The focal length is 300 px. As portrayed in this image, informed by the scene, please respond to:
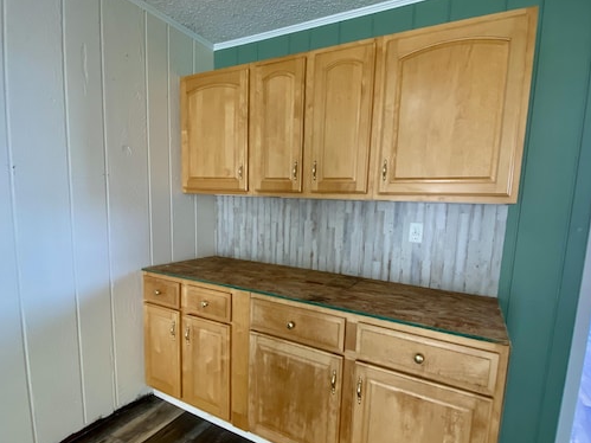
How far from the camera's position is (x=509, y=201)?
1223 mm

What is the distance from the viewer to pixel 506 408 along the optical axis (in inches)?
58.6

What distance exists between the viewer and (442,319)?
46.7 inches

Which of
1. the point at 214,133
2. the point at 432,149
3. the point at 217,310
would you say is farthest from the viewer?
the point at 214,133

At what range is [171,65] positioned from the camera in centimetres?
215

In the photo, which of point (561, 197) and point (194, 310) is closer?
point (561, 197)

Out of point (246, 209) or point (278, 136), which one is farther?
point (246, 209)

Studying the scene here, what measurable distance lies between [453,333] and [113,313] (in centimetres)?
187

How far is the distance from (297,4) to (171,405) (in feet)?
8.60

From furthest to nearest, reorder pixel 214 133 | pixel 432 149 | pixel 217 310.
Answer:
pixel 214 133
pixel 217 310
pixel 432 149

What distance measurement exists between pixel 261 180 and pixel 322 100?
0.57 metres

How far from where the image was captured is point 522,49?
119 cm

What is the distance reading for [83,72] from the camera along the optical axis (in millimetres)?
1722

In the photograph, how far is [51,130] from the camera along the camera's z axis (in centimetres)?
161

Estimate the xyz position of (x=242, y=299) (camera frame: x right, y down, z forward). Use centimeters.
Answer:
(-28, 42, 161)

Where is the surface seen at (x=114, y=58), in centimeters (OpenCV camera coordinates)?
(-100, -90, 185)

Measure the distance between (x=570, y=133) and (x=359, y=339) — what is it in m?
1.39

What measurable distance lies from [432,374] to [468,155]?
93cm

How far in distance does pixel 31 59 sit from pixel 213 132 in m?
0.86

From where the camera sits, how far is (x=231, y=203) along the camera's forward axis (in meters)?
2.41

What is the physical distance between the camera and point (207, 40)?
7.75ft

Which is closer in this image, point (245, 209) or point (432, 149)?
point (432, 149)

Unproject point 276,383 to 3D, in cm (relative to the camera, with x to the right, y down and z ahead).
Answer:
(-9, 83, 150)
